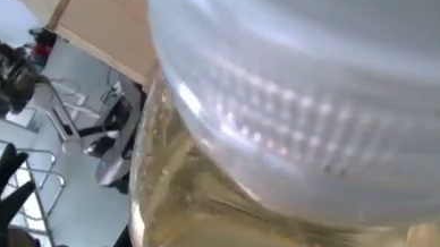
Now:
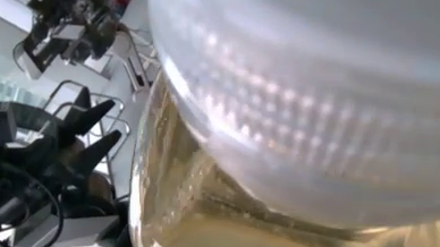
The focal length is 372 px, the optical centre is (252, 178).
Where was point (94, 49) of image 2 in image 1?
[13, 103]
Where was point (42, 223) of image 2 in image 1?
out of view
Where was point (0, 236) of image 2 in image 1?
out of view
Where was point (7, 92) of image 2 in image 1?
out of view
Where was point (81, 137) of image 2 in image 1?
out of view
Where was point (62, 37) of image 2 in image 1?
out of view
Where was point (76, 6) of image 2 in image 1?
out of view
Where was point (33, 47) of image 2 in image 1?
out of view
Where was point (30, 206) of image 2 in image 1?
out of view
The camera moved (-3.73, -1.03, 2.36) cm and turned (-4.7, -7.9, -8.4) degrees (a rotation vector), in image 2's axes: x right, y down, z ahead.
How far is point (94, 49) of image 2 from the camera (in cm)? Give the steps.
In image 1: (13, 103)
Lens distortion: small
Without the rotation = (13, 103) rotated by (4.7, 7.9, 8.4) degrees = (90, 48)
Shift in x = 90 − 94 = -4 px, too small to triangulate
Estimated depth ≈ 193.6 cm
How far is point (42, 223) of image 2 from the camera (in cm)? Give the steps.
In image 1: out of view, so can't triangulate
Estimated depth ≈ 51.7 cm
